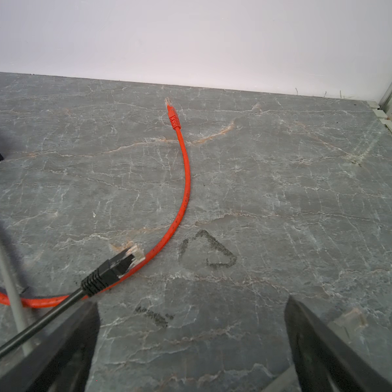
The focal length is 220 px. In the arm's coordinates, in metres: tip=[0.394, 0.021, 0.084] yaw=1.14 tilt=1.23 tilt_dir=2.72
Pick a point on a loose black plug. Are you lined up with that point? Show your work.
Loose black plug: pixel (119, 263)
Where the gripper would land if lowered straight down: (191, 349)
Gap right in the picture ≈ -0.047 m
Gap up in the picture ≈ 0.039 m
Picture right, in the arm's axes = (cos(yaw), sin(yaw)) = (cos(1.14), sin(1.14)) = (0.418, 0.909)
Picture up, in the arm's axes = (-sin(yaw), cos(yaw)) = (-0.909, 0.418)
Move = gap right × picture right + gap up × picture up = -0.047 × (0.418, 0.909) + 0.039 × (-0.909, 0.418) = (-0.055, -0.026) m
Goal = tip + move = (0.394, 0.021) + (-0.055, -0.026) = (0.339, -0.005) m
Length of the move = √((-0.055)² + (-0.026)²) = 0.061 m
Lined up (within 0.02 m)? 0.061 ≥ 0.02, so no
